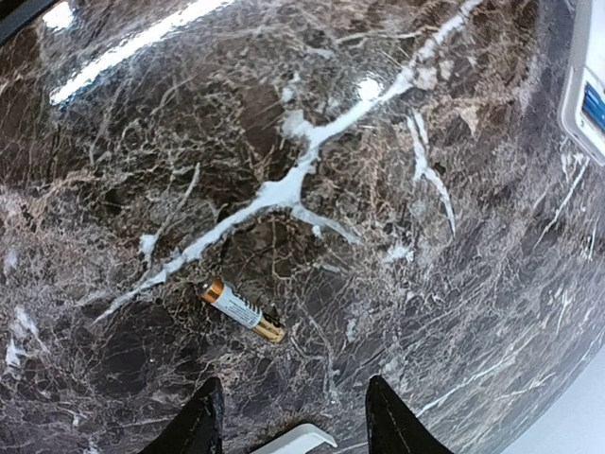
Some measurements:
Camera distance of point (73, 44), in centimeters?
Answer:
8.5 cm.
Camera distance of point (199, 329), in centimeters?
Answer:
13.8 cm.
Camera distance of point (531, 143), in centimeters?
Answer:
16.1 cm.
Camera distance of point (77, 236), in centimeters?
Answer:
10.9 cm.
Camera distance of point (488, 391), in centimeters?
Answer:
25.3 cm.
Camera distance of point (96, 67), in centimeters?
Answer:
9.1 cm.
